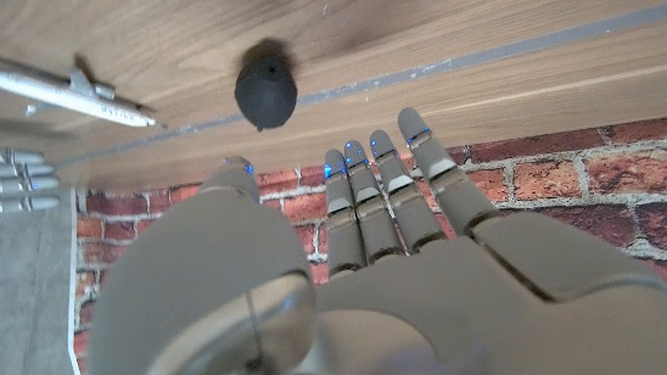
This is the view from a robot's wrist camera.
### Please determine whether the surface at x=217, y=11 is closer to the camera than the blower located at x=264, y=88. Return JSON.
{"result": true}

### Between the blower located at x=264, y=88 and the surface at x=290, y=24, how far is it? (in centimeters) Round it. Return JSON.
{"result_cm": 5}

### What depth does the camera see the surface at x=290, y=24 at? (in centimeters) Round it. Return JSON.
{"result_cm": 21}

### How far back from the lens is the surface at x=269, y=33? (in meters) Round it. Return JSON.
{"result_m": 0.21}

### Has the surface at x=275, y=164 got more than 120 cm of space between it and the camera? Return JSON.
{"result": false}

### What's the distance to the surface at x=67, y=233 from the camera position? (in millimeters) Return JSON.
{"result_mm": 776}

